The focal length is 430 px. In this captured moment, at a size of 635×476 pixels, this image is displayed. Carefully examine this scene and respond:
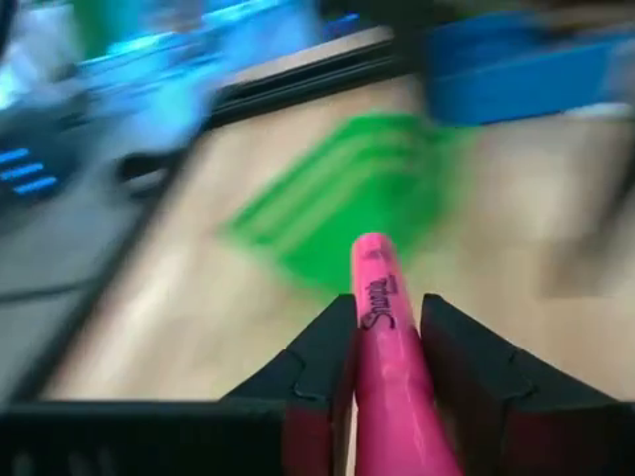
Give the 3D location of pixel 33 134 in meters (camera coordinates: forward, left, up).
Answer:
(3.008, 1.887, 0.693)

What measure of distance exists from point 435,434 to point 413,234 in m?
0.251

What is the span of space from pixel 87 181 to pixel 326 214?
3.293 meters

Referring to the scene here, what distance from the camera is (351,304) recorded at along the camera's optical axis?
9.8 cm

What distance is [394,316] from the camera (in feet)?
0.318

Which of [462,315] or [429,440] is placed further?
[462,315]

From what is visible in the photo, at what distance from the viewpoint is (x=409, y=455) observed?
64 millimetres

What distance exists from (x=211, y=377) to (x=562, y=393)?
27.6 cm

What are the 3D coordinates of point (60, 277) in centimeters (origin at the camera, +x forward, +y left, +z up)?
(238.6, 136.5, -20.9)

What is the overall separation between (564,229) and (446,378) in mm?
228

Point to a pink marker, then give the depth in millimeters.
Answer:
(382,337), 90 millimeters

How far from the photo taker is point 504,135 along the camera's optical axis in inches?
13.86

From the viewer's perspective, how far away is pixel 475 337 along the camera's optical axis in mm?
78

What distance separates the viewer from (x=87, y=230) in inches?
104.28

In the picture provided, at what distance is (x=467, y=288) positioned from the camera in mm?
263

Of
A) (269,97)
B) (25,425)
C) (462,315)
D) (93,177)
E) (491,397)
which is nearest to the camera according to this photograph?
(25,425)

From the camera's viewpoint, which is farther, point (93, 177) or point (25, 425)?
point (93, 177)

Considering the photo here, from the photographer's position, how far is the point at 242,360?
301mm
